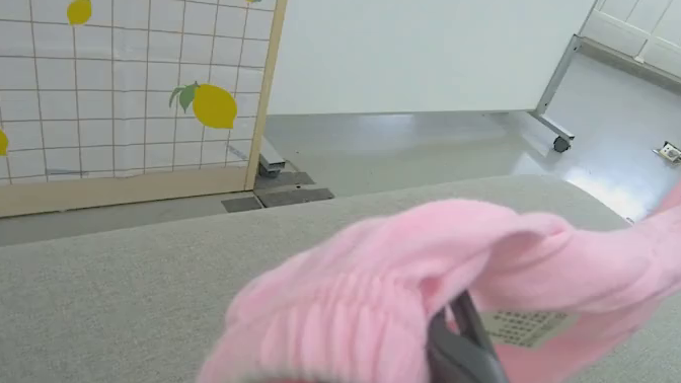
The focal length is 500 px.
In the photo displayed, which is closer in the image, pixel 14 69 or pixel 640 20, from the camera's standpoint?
pixel 14 69

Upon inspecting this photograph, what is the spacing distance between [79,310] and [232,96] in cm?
64.1

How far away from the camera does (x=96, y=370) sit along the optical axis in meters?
0.308

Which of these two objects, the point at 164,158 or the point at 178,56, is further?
the point at 164,158

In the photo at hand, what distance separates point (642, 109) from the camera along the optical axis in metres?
2.514

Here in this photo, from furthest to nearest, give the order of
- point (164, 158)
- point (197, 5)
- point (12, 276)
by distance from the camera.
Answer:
1. point (164, 158)
2. point (197, 5)
3. point (12, 276)

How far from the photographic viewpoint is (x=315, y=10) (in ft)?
3.666

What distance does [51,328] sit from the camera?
0.327m

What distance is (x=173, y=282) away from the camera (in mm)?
382

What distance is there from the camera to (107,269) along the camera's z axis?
0.380m

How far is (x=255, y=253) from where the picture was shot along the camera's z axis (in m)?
0.426

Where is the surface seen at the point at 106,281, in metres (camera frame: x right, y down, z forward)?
(-0.168, 0.065, 0.371)

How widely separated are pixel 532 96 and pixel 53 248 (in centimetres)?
164.9

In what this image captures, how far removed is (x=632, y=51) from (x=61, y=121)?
3331 mm

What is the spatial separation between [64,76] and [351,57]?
0.646m

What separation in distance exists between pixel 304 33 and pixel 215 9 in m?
0.339

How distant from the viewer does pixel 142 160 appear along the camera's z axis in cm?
92.5

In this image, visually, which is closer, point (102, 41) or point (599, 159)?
point (102, 41)

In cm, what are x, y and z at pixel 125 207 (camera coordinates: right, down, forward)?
(-39.8, 3.1, 96.7)

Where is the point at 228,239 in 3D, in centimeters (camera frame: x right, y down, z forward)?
(-9.4, 4.1, 43.1)

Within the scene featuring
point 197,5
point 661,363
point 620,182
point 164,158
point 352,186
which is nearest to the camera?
point 661,363

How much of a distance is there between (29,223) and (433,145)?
1048 millimetres

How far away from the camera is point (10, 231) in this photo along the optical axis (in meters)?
0.859
